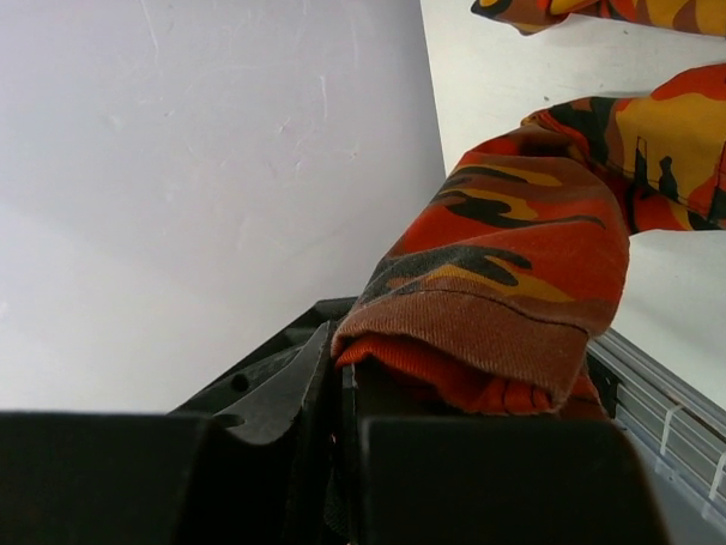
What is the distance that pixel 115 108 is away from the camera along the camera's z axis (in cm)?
58.5

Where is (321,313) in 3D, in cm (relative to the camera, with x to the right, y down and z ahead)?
(-2.2, 2.2, 24.9)

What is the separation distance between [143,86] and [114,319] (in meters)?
0.340

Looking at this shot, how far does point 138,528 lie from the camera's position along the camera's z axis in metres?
0.031

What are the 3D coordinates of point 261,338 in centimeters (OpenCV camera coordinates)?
(-17.3, 11.3, 80.0)

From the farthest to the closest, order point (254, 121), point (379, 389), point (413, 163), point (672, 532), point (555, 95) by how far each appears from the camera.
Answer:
point (413, 163) > point (254, 121) > point (555, 95) > point (379, 389) > point (672, 532)

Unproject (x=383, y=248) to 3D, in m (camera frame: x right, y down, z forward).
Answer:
(0.035, -0.040, 0.798)

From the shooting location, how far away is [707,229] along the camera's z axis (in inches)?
12.27

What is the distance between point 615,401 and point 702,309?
19.5cm

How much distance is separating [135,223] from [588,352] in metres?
0.605

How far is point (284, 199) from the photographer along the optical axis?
27.75 inches

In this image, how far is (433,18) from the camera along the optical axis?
584 mm

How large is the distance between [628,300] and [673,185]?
0.509ft

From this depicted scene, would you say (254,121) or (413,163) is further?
(413,163)

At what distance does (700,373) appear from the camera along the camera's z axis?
0.367 metres

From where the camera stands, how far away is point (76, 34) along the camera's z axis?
0.540m

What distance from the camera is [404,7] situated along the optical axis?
2.096ft

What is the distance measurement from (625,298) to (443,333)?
0.386 m

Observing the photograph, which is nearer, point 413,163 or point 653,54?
point 653,54

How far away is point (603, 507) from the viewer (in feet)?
0.100

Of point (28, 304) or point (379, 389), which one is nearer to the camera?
point (379, 389)

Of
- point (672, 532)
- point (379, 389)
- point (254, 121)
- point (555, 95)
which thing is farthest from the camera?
point (254, 121)

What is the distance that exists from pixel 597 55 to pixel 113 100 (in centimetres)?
53.8
